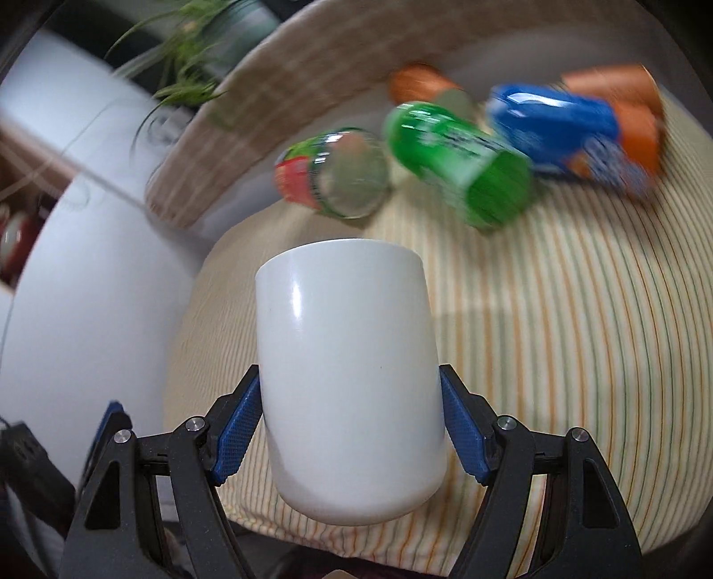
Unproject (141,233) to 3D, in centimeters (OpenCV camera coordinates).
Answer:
(-46.2, -13.8, 46.5)

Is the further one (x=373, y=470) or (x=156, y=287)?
(x=156, y=287)

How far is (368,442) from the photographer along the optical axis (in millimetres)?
76

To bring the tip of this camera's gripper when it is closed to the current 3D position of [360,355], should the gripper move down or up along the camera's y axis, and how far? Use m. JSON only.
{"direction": "up", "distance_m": 0.018}

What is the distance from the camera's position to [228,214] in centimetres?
49.5

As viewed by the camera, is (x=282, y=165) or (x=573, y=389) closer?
(x=573, y=389)

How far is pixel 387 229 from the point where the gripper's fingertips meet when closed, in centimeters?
14.1

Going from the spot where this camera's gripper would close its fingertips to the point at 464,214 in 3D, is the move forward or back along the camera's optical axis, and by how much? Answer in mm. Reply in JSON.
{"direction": "forward", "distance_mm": 26}

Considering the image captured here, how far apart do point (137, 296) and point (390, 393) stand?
58.4cm

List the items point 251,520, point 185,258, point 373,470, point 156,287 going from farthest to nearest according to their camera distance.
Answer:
point 185,258 > point 156,287 > point 251,520 > point 373,470

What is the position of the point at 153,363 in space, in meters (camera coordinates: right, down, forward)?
(-0.408, 0.140, 0.448)

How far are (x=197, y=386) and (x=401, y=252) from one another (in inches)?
14.29

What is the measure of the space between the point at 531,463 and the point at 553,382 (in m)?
0.084

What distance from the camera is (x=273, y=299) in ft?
0.308

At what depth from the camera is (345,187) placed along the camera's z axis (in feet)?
0.713

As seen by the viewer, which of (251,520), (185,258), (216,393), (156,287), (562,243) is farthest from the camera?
(185,258)

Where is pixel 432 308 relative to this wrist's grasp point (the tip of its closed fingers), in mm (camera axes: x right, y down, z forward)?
(53, -28, 47)

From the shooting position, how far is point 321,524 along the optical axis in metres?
0.149

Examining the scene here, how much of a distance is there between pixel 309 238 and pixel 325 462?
25.6 centimetres

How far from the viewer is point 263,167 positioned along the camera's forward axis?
0.391 m

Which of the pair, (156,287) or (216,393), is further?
(156,287)

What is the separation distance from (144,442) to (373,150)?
250mm

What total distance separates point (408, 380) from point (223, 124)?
406 millimetres

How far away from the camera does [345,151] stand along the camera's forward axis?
202 mm

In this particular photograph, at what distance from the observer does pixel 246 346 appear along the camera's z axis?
29.3cm

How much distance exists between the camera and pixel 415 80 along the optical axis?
20.8 centimetres

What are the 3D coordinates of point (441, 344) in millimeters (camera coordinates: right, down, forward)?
(57, 30, 162)
